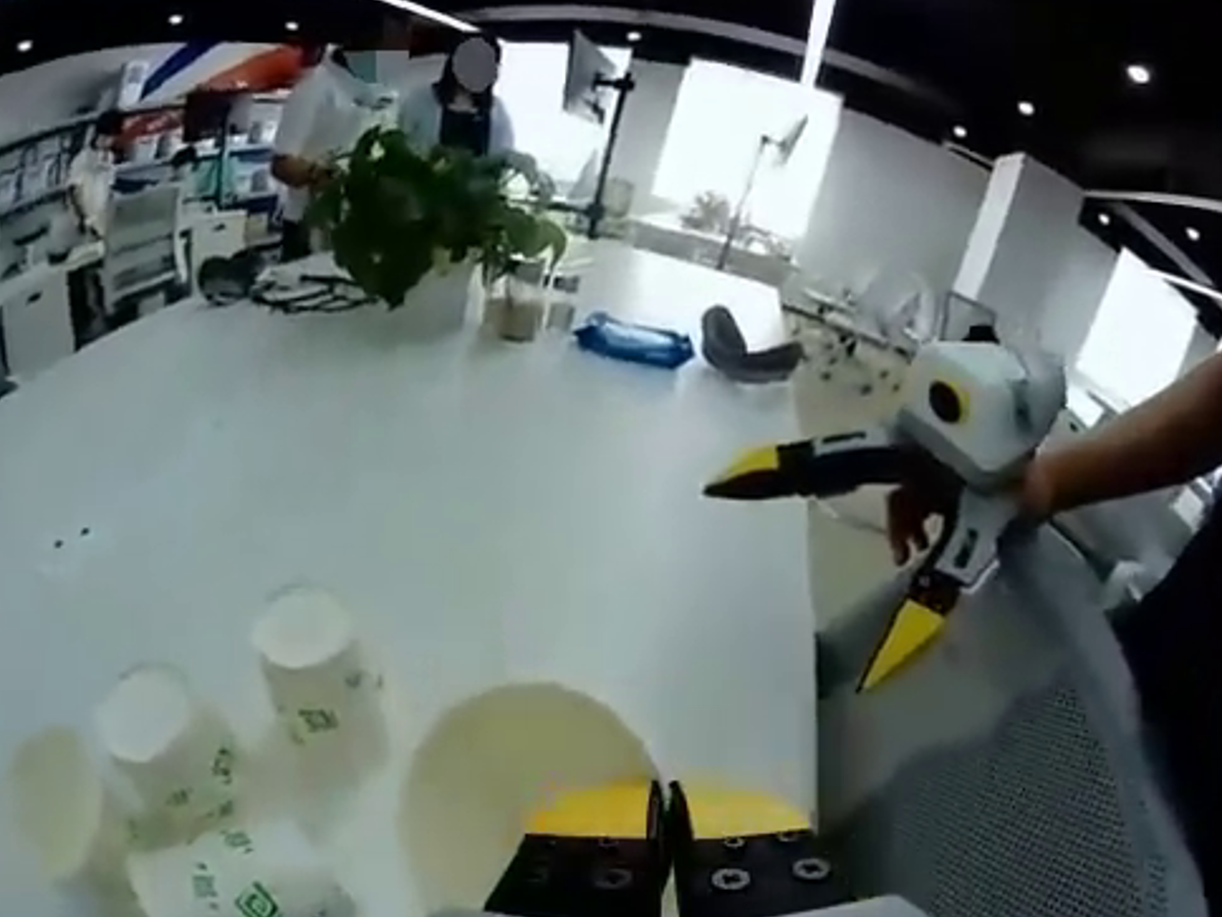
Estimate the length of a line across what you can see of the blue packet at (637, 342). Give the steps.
Physical size ≈ 17.0 cm
Edges: (581, 328), (691, 356)
Size in the image = √((691 - 581)² + (356 - 328)²) = 114 px
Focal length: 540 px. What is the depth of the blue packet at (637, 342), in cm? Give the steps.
Depth = focal length × physical size / size in the image = 540 × 17.0 / 114 = 80.5 cm
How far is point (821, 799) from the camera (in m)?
0.302
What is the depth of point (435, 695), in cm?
27.5
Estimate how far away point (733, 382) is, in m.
0.789
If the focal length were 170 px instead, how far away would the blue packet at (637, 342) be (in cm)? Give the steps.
Depth = focal length × physical size / size in the image = 170 × 17.0 / 114 = 25.4 cm
